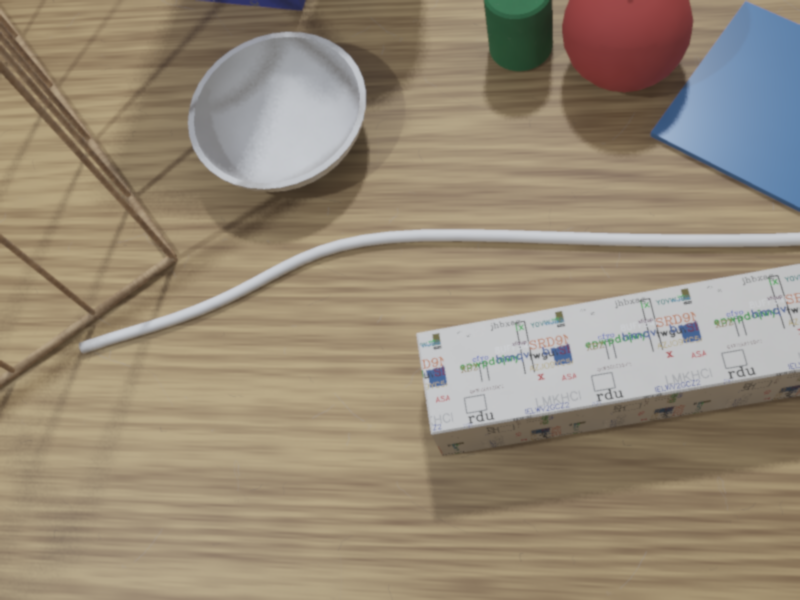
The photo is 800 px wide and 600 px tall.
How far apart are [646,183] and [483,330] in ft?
0.404

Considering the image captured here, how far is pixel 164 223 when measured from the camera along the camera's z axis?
0.498 meters

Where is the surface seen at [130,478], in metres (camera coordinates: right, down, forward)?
(-0.126, 0.083, 0.449)

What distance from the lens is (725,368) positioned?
384mm

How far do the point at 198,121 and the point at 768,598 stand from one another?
345mm

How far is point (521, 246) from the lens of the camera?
0.462 meters

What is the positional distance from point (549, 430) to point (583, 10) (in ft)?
0.641

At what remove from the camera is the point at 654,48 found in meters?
0.441

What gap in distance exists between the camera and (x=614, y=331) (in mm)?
397

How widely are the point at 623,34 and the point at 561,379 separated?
0.539 ft

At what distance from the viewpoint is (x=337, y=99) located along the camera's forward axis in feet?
1.646

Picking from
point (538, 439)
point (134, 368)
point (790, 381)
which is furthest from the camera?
point (134, 368)

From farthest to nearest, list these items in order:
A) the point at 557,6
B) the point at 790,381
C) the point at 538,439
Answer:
the point at 557,6 > the point at 538,439 > the point at 790,381

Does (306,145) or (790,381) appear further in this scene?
(306,145)

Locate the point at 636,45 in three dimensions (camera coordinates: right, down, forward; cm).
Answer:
(10.8, -11.6, 43.9)

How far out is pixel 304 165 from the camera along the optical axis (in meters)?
0.493

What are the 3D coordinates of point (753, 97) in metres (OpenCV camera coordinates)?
(0.172, -0.099, 0.468)

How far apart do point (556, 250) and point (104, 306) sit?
0.225 metres

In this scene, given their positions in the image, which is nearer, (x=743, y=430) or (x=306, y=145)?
(x=743, y=430)

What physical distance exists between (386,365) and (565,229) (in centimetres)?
10.8

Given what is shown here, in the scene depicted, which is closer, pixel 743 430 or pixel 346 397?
pixel 743 430

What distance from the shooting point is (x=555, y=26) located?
19.92 inches

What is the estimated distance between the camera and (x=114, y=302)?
0.481m
